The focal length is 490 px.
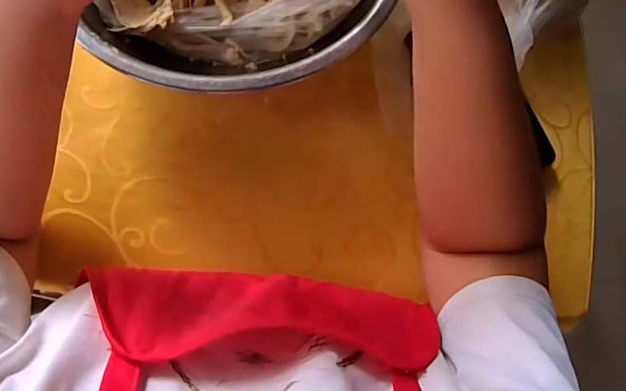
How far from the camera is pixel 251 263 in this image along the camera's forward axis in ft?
1.204

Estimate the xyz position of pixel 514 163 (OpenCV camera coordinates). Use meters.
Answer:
(0.127, -0.017, 0.285)

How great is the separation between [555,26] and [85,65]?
0.426 meters

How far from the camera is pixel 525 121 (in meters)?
0.278

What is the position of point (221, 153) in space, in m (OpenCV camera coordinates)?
(-0.071, -0.032, 0.373)

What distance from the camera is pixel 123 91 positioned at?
0.367m

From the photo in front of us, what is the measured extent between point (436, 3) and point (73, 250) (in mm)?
308

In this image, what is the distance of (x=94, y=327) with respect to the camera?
0.758 feet

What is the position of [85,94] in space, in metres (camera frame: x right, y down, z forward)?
(-0.187, -0.082, 0.363)

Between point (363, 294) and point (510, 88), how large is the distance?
161 millimetres

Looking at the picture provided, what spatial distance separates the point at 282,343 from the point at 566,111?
1.125 ft

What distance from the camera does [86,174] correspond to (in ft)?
1.165

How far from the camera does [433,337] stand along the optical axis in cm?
29.0

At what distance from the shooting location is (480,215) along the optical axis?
0.310 m

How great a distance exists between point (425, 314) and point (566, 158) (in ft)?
0.742

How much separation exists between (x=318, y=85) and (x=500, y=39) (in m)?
0.186

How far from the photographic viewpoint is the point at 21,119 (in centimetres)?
21.8

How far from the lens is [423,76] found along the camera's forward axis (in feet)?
0.875
